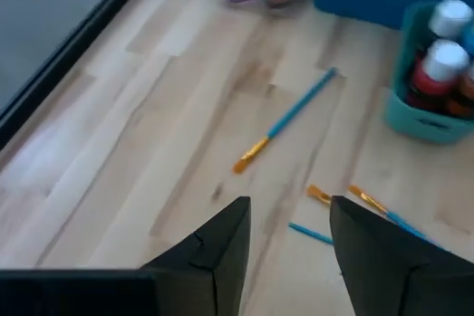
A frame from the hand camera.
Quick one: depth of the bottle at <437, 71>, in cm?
25.7 centimeters

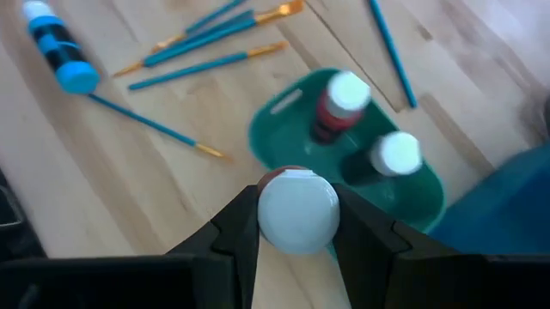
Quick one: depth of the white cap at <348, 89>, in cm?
18.4 centimeters

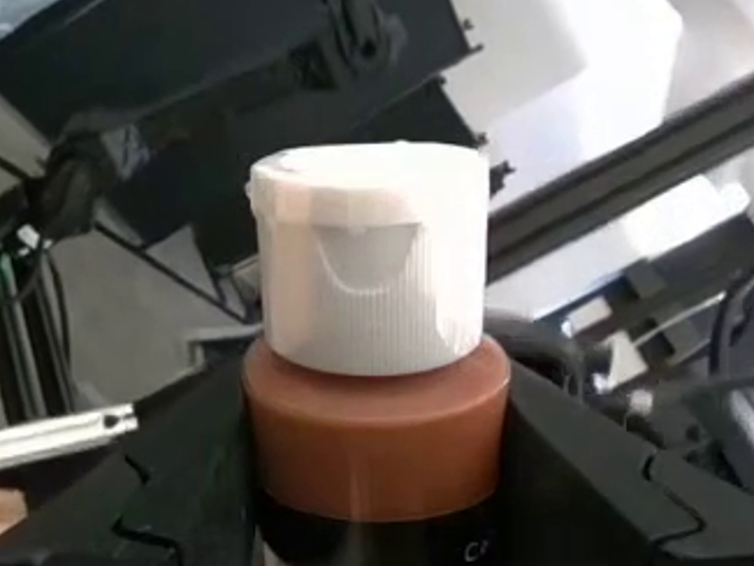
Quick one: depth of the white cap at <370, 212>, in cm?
8.1 centimeters

